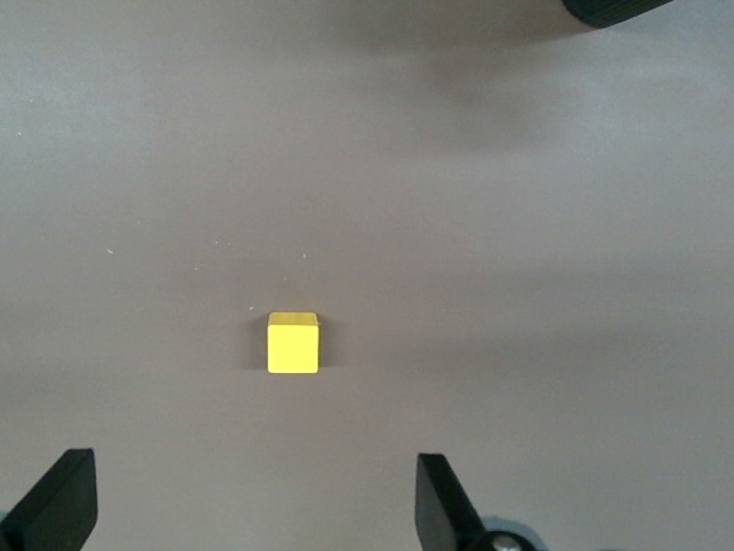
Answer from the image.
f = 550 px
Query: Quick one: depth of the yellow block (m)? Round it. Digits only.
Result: 0.53
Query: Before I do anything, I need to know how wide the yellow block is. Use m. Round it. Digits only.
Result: 0.05
